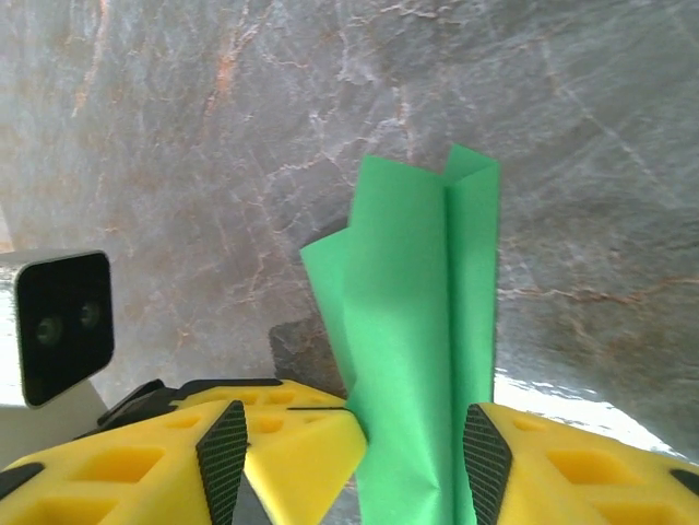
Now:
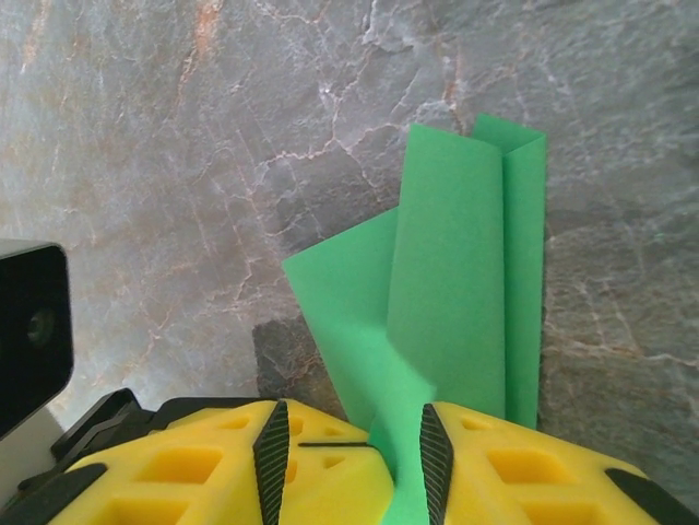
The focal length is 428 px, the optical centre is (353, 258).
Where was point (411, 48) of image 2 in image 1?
[371, 82]
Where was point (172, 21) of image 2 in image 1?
[198, 69]
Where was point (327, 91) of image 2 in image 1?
[315, 116]
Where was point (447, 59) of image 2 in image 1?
[395, 89]
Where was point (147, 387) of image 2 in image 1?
[175, 382]
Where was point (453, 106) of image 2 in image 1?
[402, 122]
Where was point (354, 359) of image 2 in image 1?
[344, 327]
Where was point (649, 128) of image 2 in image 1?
[524, 129]
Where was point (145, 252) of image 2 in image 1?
[176, 258]
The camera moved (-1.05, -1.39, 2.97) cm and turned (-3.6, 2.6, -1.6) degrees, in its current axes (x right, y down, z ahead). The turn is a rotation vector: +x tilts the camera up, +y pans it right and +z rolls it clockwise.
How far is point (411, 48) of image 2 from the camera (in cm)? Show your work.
In image 1: (371, 82)
Lens distortion: small
Corrected for the turn = (371, 82) rotated by (3.6, -2.6, 1.6) degrees = (357, 50)
Parallax in x = 357 − 411 = -54 px
Pixels from centre = 357 − 353 = 4 px
Depth = (focal length × move right − pixels from centre × move ahead) ÷ parallax = (428 × (-1.05) − 4 × 2.97) ÷ (-54) = (-449.4 − 11.88) ÷ (-54) = -461.28 ÷ (-54) = 8.5 cm
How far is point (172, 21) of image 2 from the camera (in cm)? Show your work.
In image 1: (198, 69)
Lens distortion: small
Corrected for the turn = (198, 69) rotated by (3.6, -2.6, 1.6) degrees = (176, 27)
Parallax in y = 27 − 21 = 6 px, too small to triangulate
Depth by eye ≈ 13.6 cm
